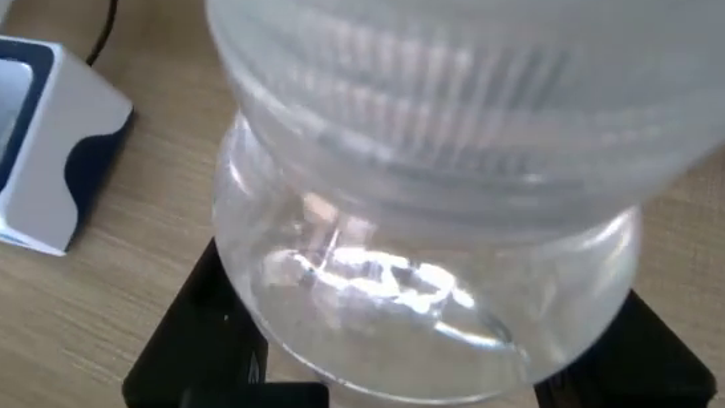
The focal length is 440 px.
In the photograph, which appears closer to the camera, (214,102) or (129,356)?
(129,356)

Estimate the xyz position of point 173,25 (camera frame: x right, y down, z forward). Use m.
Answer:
(-0.143, -0.134, 0.316)

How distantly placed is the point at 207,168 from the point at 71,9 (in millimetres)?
197

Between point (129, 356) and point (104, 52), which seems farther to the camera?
point (104, 52)

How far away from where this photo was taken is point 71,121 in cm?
24.0

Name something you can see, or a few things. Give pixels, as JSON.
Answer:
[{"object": "bottle", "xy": [454, 158]}]

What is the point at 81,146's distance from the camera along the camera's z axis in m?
0.25

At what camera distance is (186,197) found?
26.7cm

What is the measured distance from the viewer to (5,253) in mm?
266

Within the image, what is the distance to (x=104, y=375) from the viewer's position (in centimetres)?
23.6

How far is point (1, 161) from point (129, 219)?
7.2 cm

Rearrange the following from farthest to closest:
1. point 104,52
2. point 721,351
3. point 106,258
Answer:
point 104,52, point 106,258, point 721,351

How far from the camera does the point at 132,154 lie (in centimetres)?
28.2

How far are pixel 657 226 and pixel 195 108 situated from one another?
0.940ft

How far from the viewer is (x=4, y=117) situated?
0.736ft

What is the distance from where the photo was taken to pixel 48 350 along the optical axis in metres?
0.24

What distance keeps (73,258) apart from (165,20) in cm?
18.6

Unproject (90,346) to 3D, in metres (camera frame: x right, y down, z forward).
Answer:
(-0.156, 0.082, 0.242)
